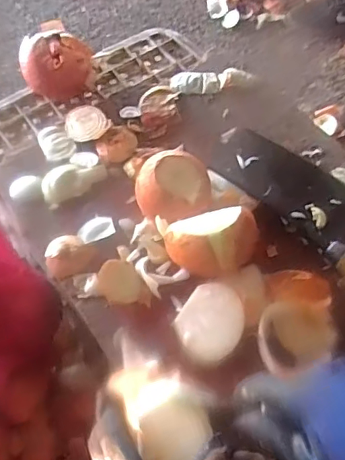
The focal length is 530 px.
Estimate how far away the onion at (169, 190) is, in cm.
52.7
